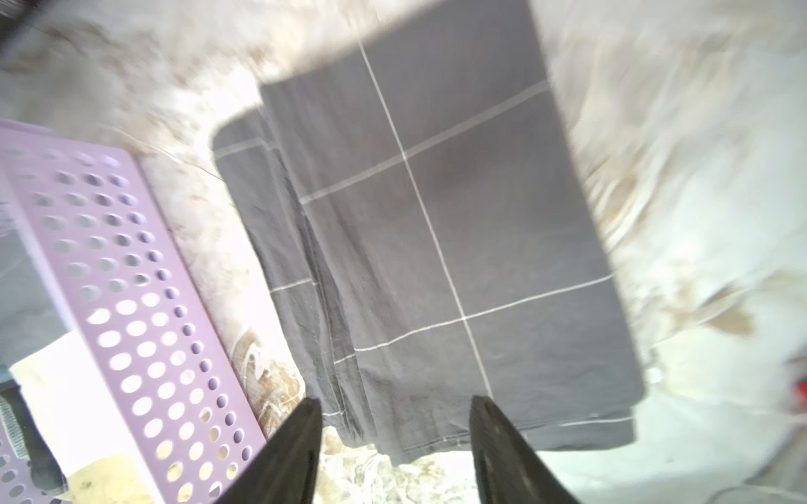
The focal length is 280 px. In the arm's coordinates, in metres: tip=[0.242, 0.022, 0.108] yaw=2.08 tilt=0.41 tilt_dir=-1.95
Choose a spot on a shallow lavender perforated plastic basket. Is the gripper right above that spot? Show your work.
Shallow lavender perforated plastic basket: at (88, 221)
Where the gripper would land: (437, 311)
Gap right in the picture ≈ -0.226 m
Gap up in the picture ≈ 0.053 m
Picture right, in the arm's axes = (cos(yaw), sin(yaw)) = (cos(2.08), sin(2.08)) = (-0.487, 0.873)
Picture up, in the arm's axes = (-sin(yaw), cos(yaw)) = (-0.873, -0.487)
Move = gap right × picture right + gap up × picture up = -0.226 × (-0.487, 0.873) + 0.053 × (-0.873, -0.487) = (0.064, -0.223) m
New position = tip + move = (0.242, 0.022) + (0.064, -0.223) = (0.306, -0.201) m
Length of the move = √(0.064² + (-0.223)²) = 0.232 m
Lined up (within 0.02 m)? 0.232 ≥ 0.02, so no
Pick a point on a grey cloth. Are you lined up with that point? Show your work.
Grey cloth: at (396, 170)
Where the gripper would land: (437, 311)
Gap right in the picture ≈ -0.028 m
Gap up in the picture ≈ 0.085 m
Picture right, in the arm's axes = (cos(yaw), sin(yaw)) = (cos(2.08), sin(2.08)) = (-0.487, 0.873)
Picture up, in the arm's axes = (-sin(yaw), cos(yaw)) = (-0.873, -0.487)
Move = gap right × picture right + gap up × picture up = -0.028 × (-0.487, 0.873) + 0.085 × (-0.873, -0.487) = (-0.061, -0.066) m
New position = tip + move = (0.242, 0.022) + (-0.061, -0.066) = (0.181, -0.044) m
Length of the move = √((-0.061)² + (-0.066)²) = 0.090 m
Lined up (within 0.02 m)? 0.090 ≥ 0.02, so no
